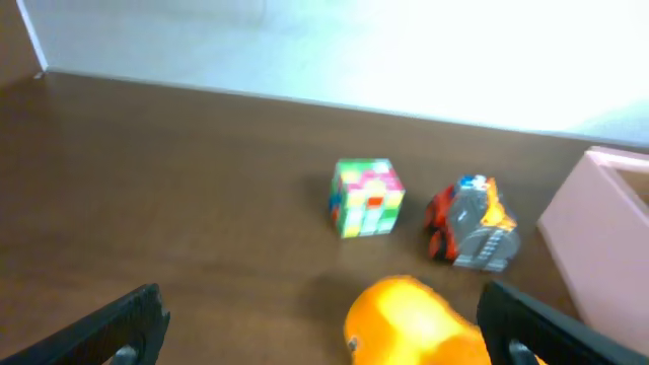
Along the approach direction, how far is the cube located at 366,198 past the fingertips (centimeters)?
20.8 centimeters forward.
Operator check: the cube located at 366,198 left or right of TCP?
Right, I think.
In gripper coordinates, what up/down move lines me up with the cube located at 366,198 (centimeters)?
For the arm to point straight at the cube located at 366,198, its up/down shift in the gripper's frame is 8.0 centimeters down.
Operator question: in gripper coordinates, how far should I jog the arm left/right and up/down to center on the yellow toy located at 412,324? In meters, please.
The gripper should go 0.055 meters to the right and 0.099 meters down.
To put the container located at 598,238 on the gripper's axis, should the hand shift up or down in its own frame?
In the tool frame, pointing straight at the container located at 598,238 requires the gripper to move down.
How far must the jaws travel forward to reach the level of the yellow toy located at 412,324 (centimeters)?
The yellow toy located at 412,324: 7.6 centimeters.
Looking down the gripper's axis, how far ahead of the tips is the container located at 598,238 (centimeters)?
The container located at 598,238: 17.2 centimeters.
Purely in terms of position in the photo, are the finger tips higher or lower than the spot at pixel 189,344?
The finger tips are higher in the photo.
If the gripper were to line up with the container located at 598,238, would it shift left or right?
Looks like right.
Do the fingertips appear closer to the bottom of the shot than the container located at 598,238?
Yes.
